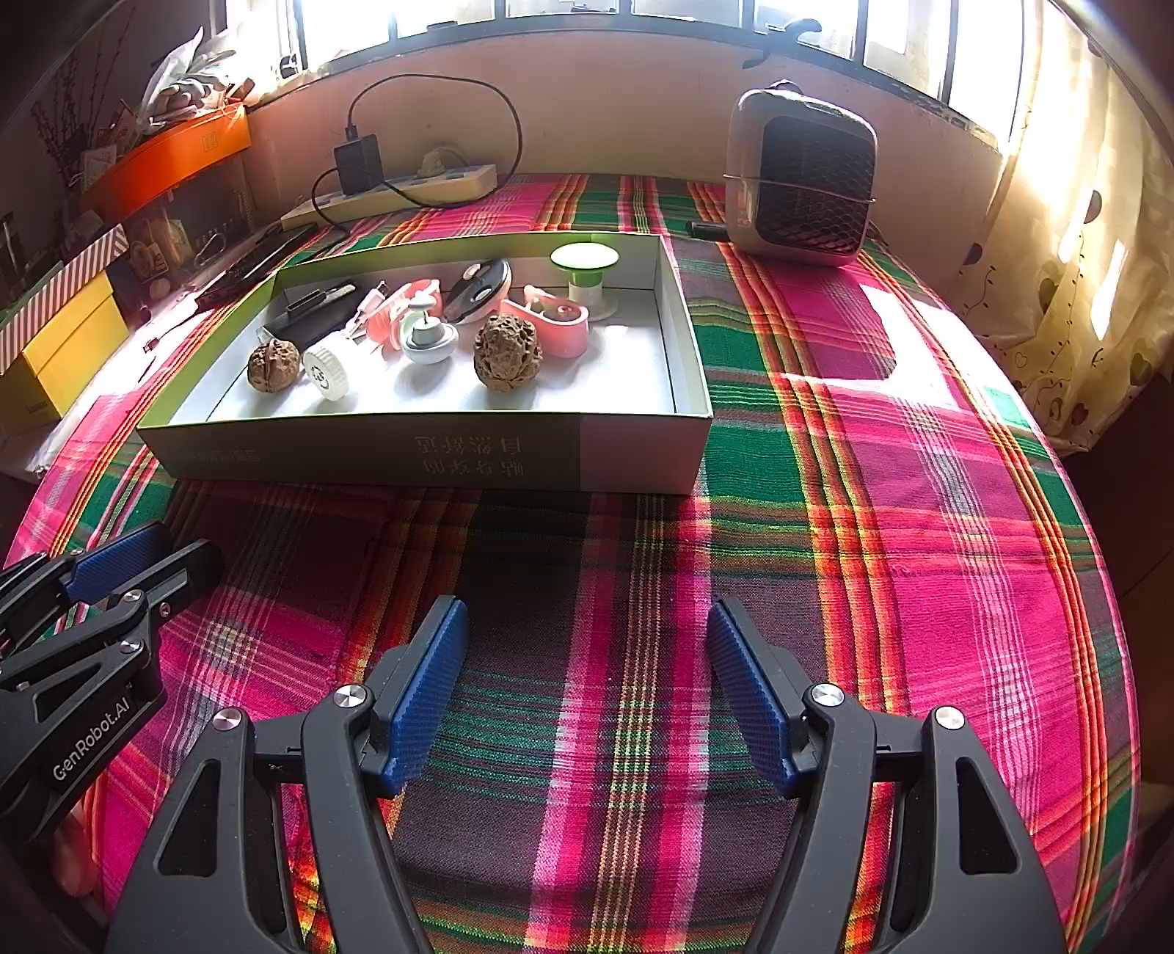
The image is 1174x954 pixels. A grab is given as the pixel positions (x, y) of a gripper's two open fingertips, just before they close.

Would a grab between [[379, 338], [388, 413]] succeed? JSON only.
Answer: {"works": false, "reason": "slips"}

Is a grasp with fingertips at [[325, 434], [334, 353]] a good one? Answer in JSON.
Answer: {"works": true}

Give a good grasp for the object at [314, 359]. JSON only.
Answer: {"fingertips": [[309, 423], [382, 348]]}

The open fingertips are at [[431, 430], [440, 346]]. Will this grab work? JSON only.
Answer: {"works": false, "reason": "misses"}

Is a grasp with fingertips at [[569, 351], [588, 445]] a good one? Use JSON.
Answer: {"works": false, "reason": "misses"}

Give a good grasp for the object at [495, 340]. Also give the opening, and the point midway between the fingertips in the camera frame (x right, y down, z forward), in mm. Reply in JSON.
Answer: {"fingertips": [[451, 383], [569, 365]], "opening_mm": 49, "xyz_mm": [-30, -49, 180]}

